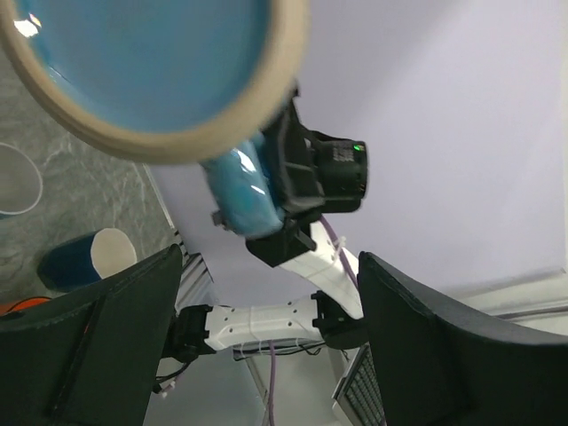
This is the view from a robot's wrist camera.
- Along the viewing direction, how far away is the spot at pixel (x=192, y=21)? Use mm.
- Approximately 96 millimeters.
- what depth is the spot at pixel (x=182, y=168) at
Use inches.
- About 33.0 inches.
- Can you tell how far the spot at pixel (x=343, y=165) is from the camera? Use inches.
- The depth is 12.2 inches.
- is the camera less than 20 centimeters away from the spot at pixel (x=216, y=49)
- Yes.
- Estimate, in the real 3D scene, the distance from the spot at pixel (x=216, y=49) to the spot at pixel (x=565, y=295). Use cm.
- Somewhere around 100.9 centimeters.
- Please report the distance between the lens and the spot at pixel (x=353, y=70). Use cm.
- Approximately 69.8 centimeters.
